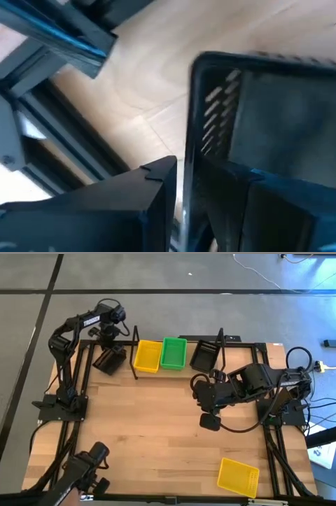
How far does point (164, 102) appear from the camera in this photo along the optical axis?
144 millimetres

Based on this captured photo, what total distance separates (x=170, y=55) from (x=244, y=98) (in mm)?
49

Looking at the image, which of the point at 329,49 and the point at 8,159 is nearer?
the point at 329,49

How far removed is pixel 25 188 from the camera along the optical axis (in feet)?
0.73

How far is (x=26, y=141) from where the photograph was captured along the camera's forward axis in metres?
0.16

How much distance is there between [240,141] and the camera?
0.462 feet

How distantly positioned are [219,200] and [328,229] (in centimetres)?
4.2

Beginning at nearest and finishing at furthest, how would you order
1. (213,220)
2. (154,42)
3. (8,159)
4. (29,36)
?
(213,220) < (29,36) < (154,42) < (8,159)

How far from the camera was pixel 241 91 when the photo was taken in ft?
0.42

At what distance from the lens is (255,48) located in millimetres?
117

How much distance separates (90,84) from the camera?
0.14 m

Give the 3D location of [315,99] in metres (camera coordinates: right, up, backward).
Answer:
(0.081, 0.014, -0.123)

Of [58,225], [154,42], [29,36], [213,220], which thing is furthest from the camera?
[154,42]

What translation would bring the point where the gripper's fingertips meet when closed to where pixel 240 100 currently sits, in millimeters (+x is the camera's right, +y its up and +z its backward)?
(31, 35, -20)

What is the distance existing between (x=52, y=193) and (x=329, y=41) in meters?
0.21

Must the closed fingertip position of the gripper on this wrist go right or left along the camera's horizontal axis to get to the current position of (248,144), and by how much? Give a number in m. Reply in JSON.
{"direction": "right", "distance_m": 0.040}

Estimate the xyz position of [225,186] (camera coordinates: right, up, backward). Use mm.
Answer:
(19, -19, -73)

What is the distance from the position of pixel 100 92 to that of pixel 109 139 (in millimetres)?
39

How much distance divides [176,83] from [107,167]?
3.10 inches

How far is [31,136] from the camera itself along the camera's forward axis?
0.15m

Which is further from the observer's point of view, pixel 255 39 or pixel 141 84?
pixel 141 84

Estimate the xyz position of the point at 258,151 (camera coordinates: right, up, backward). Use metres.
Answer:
(0.057, -0.016, -0.142)

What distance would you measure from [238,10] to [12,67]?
12.0cm

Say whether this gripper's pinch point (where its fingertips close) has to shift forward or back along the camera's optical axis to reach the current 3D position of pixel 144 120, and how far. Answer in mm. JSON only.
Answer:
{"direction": "forward", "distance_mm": 46}

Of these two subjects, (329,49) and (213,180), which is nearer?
(213,180)

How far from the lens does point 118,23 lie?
0.350ft

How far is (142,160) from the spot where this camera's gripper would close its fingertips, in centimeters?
7.5
